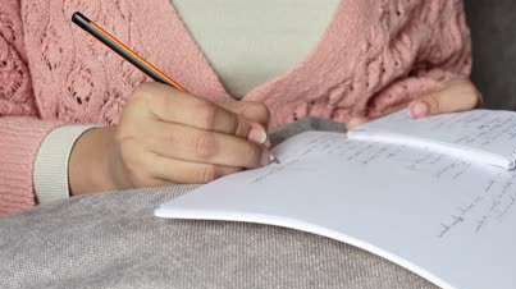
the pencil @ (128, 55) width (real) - 6mm
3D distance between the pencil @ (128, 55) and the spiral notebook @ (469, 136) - 221mm
